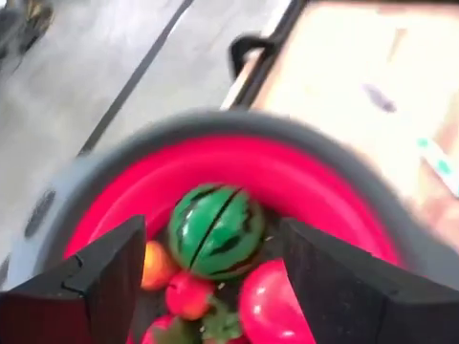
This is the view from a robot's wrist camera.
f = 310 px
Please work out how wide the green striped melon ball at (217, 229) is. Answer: ~0.054m.
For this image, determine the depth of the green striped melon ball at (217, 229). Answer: ~0.176m.
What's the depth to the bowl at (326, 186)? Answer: ~0.168m.
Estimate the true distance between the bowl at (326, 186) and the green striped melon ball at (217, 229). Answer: ~0.064m.
